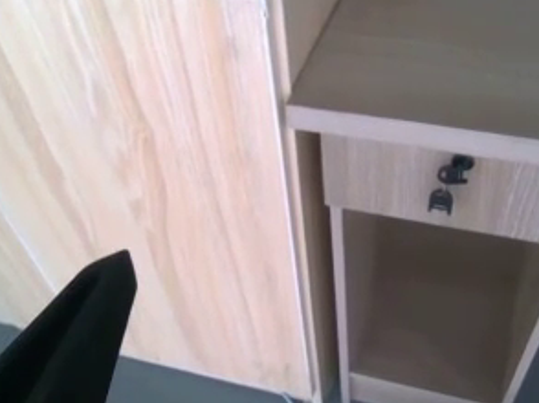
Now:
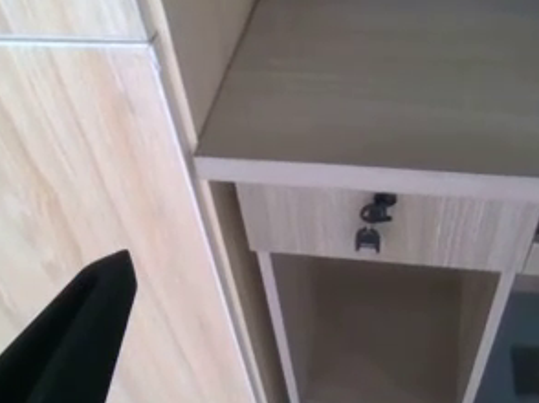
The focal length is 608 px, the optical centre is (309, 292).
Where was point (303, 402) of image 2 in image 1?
[352, 369]
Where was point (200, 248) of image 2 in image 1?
[279, 197]
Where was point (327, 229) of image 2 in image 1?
[402, 188]
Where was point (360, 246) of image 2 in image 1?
[432, 207]
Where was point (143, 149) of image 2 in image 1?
[241, 93]
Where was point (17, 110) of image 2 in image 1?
[131, 47]
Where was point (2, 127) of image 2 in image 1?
[115, 63]
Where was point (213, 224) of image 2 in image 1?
[294, 174]
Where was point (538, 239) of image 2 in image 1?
out of view
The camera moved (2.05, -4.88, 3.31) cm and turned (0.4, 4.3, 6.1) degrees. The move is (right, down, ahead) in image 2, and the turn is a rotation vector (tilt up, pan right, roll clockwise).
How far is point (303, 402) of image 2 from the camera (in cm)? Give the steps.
In image 1: (352, 369)
Lens distortion: small
With the camera's turn undone = (352, 369) rotated by (-0.4, -4.3, -6.1) degrees = (315, 371)
Disparity in y = 371 - 402 = -31 px
Pixels from centre = 371 - 292 = 79 px
Depth = (focal length * move down - pixels from centre * move ahead) / disparity = (608 * (-4.88) - 79 * 3.31) / (-31) = (-2967.04 - 261.49) / (-31) = -3228.53 / (-31) = 104.1 cm
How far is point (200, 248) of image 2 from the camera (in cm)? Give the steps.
In image 1: (279, 197)
Lens distortion: small
With the camera's turn undone = (279, 197) rotated by (-0.4, -4.3, -6.1) degrees = (223, 207)
Disparity in y = 207 - 248 = -41 px
Pixels from centre = 207 - 292 = -85 px
Depth = (focal length * move down - pixels from centre * move ahead) / disparity = (608 * (-4.88) - (-85) * 3.31) / (-41) = (-2967.04 - (-281.35)) / (-41) = -2685.69 / (-41) = 65.5 cm
